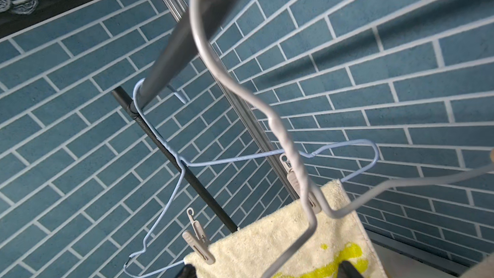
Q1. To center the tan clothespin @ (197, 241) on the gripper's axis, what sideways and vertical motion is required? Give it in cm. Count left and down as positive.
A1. [8.8, 15.6]

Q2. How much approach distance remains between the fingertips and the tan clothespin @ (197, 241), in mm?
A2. 150

